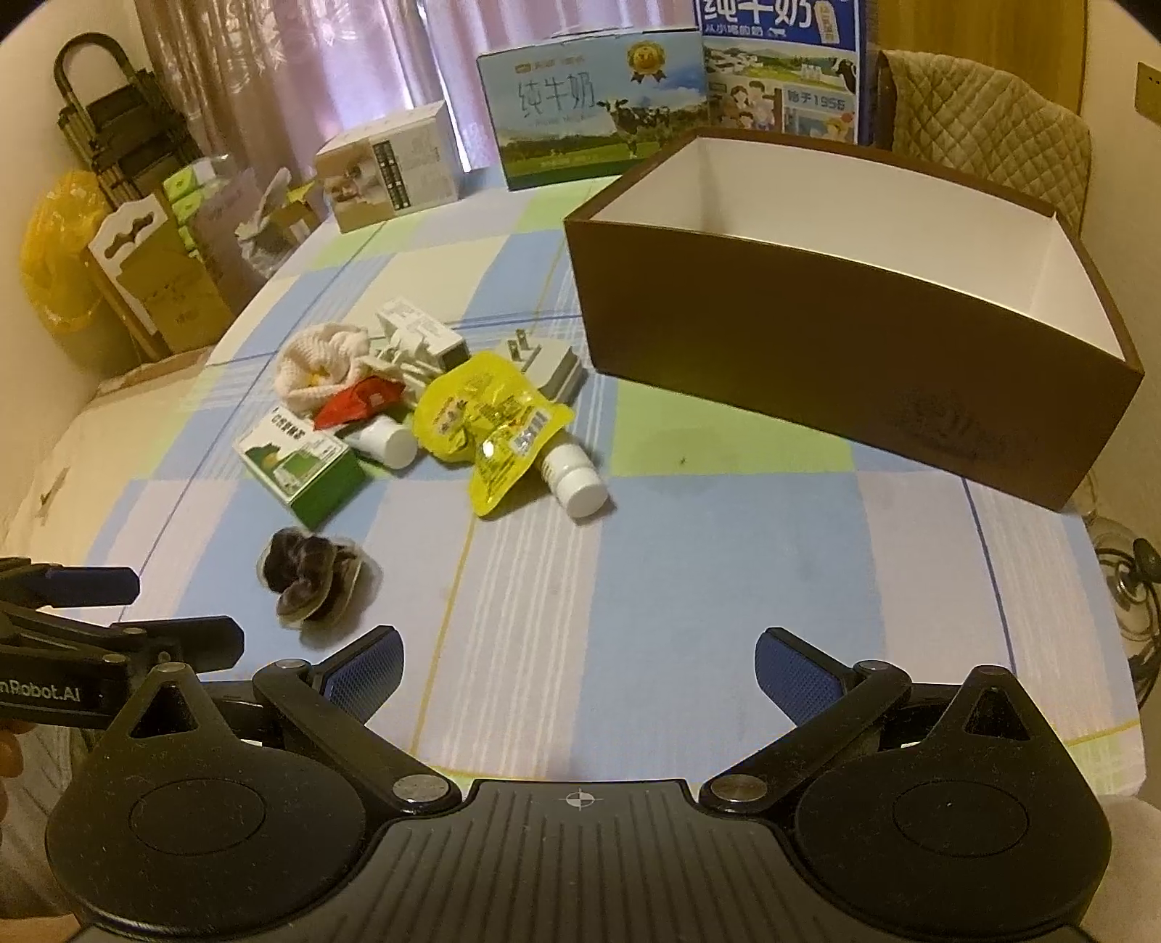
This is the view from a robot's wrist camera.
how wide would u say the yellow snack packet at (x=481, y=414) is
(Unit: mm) 72 millimeters
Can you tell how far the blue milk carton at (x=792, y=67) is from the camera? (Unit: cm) 46.3 centimeters
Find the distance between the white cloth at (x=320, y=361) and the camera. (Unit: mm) 359 millimeters
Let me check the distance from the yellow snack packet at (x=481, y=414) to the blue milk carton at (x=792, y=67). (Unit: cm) 59.0 centimeters
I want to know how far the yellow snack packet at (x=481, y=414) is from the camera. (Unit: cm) 32.3 centimeters
